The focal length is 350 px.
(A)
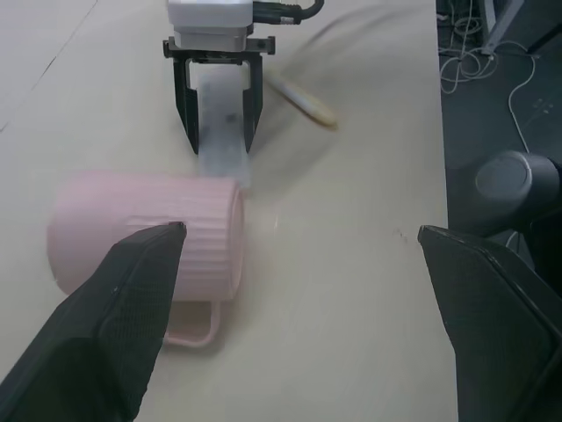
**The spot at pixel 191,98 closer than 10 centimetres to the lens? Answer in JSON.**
{"result": false}

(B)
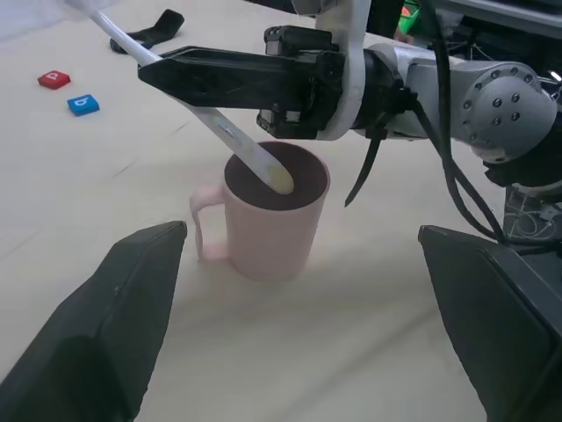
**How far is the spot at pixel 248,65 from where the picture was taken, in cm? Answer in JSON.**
{"result_cm": 17.3}

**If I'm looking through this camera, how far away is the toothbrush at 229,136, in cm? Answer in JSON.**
{"result_cm": 20.0}

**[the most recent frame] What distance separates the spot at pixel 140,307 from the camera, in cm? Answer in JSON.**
{"result_cm": 6.9}

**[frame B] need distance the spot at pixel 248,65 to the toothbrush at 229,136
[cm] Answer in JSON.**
{"result_cm": 4.2}

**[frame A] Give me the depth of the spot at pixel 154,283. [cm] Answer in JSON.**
{"result_cm": 7.7}

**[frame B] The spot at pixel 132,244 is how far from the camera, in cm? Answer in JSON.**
{"result_cm": 7.6}

